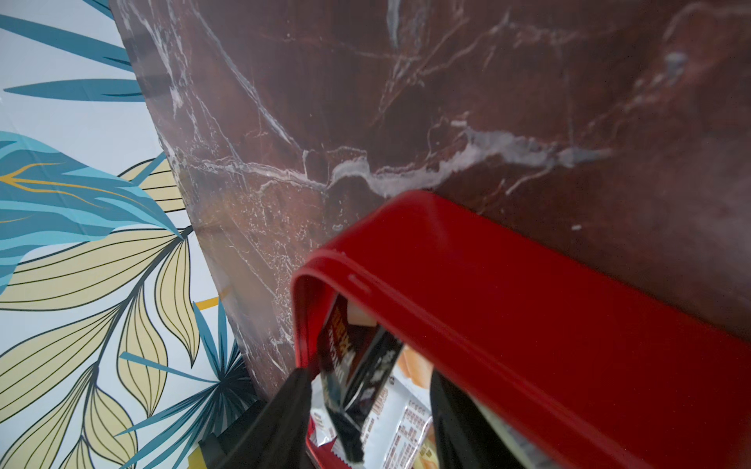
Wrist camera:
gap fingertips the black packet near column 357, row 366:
0.7 cm
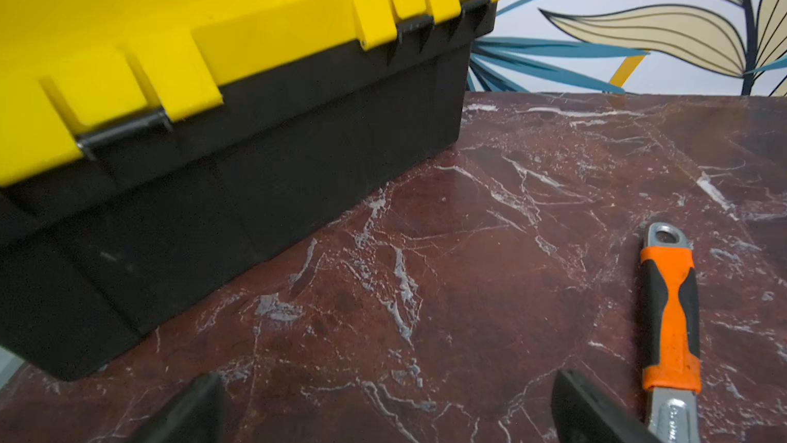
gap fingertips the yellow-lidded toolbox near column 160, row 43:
14.0 cm
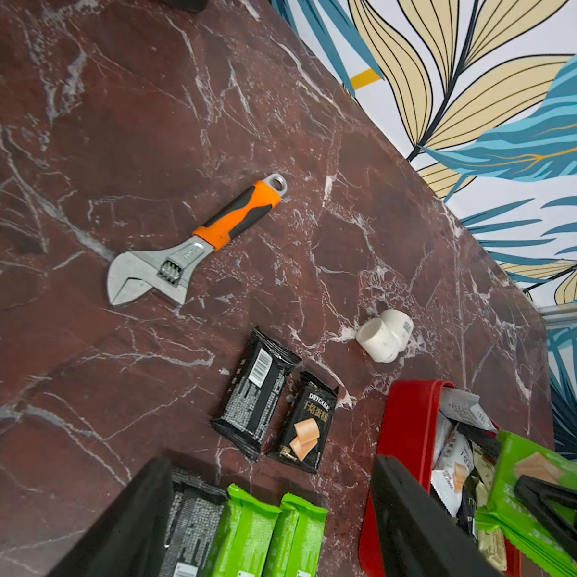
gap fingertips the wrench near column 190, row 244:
19.6 cm
